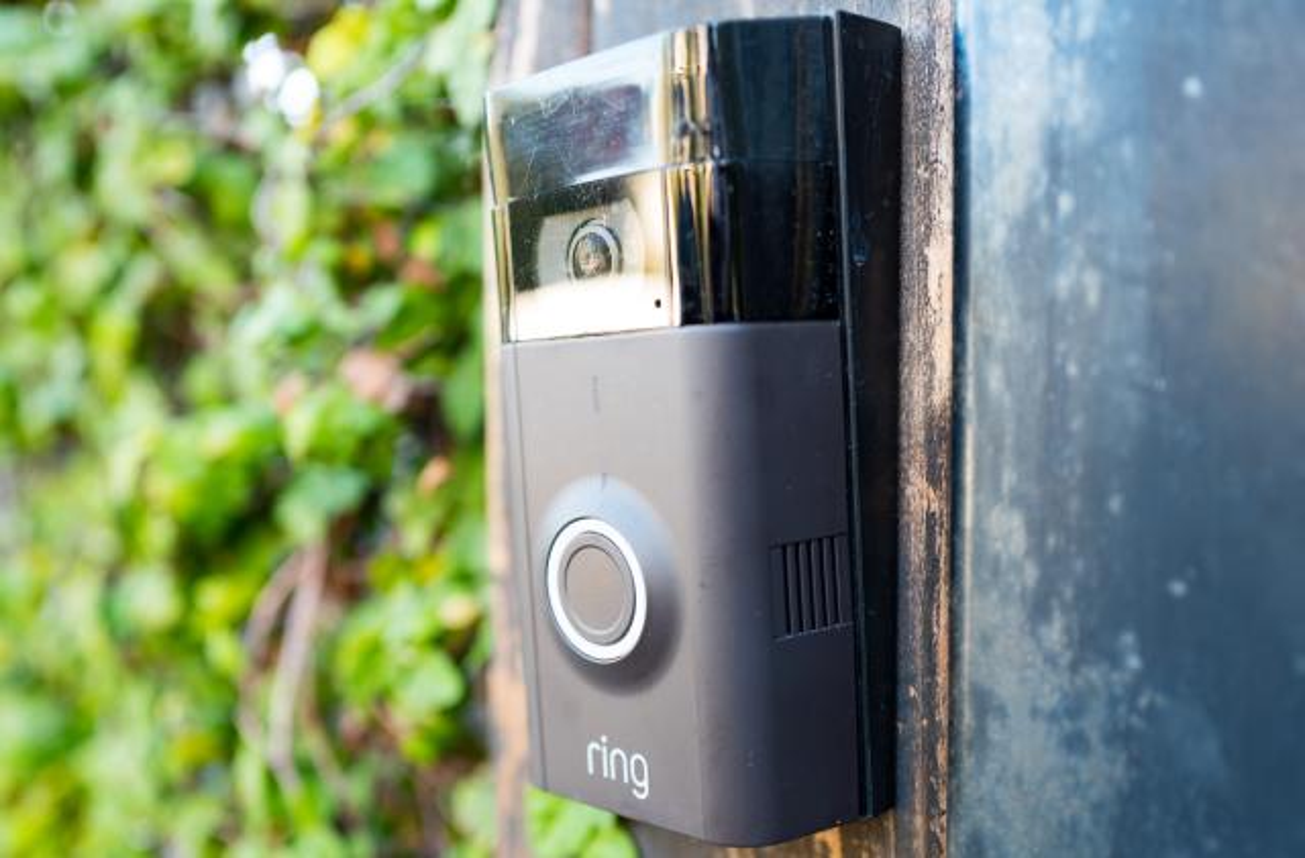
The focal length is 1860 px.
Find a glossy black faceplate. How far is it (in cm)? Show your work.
Position in the image: (671, 182)
Endpoints: (500, 247), (834, 121)
Size in the image = sqrt((834 - 500)**2 + (247 - 121)**2) = 357 px
Actual size ~ 5.6 cm
Depth = focal length * actual size / size in the image = 1860 * 5.6 / 357 = 29.2 cm
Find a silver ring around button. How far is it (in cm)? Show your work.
Position in the image: (561, 608)
Endpoints: (578, 520), (610, 663)
Size in the image = sqrt((610 - 578)**2 + (663 - 520)**2) = 147 px
Actual size ~ 2.4 cm
Depth = focal length * actual size / size in the image = 1860 * 2.4 / 147 = 30.4 cm
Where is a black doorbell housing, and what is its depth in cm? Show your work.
Position in the image: (708, 418)
Endpoints: (702, 27), (714, 840)
Size in the image = sqrt((714 - 702)**2 + (840 - 27)**2) = 813 px
Actual size ~ 12.9 cm
Depth = focal length * actual size / size in the image = 1860 * 12.9 / 813 = 29.5 cm
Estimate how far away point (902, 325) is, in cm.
30.0
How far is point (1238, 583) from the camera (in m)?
0.27
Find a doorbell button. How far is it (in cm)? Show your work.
Position in the image: (596, 592)
Endpoints: (582, 520), (610, 663)
Size in the image = sqrt((610 - 582)**2 + (663 - 520)**2) = 146 px
Actual size ~ 2.4 cm
Depth = focal length * actual size / size in the image = 1860 * 2.4 / 146 = 30.6 cm
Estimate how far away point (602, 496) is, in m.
0.30
